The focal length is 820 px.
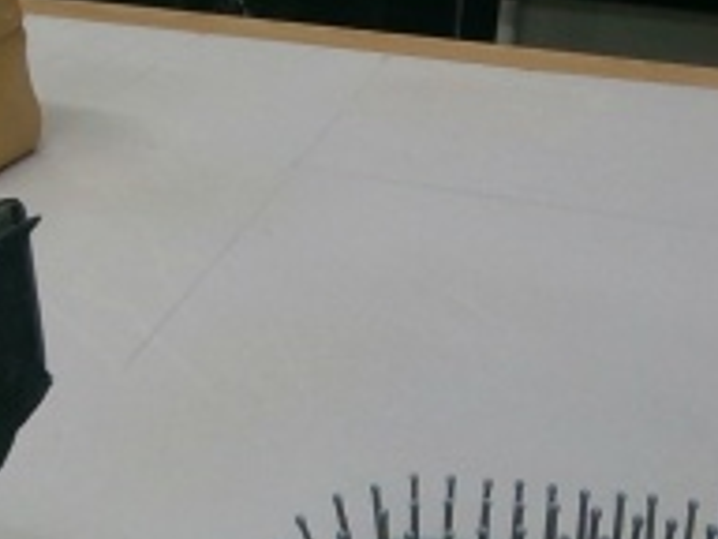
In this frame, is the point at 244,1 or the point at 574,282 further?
the point at 244,1

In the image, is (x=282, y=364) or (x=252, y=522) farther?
(x=282, y=364)

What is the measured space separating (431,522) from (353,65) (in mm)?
308

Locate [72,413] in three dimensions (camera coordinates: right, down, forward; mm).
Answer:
(-77, 38, 221)

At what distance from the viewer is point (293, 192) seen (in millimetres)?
324

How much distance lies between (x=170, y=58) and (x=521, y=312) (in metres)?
0.290

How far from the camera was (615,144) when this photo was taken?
361mm

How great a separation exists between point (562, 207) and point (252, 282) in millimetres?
125

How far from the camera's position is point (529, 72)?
43.5cm

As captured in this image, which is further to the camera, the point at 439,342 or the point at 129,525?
the point at 439,342

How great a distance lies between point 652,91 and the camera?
16.29 inches

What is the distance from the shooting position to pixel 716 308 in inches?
10.24

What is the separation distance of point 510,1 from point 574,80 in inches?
51.66

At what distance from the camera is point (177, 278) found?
10.76 inches

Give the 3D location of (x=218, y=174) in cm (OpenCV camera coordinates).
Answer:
(-5.9, -4.0, 33.8)

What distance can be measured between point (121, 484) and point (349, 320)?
0.282ft

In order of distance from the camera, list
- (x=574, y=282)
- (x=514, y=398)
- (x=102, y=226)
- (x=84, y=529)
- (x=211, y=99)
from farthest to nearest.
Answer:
(x=211, y=99)
(x=102, y=226)
(x=574, y=282)
(x=514, y=398)
(x=84, y=529)

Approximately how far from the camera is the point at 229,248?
290mm

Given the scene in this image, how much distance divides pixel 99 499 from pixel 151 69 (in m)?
0.302

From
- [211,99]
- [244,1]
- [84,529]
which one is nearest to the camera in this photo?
[84,529]

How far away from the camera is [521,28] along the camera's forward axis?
171.7cm

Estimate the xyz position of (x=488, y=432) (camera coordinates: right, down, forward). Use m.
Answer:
(0.033, 0.042, 0.216)

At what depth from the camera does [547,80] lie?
1.406ft
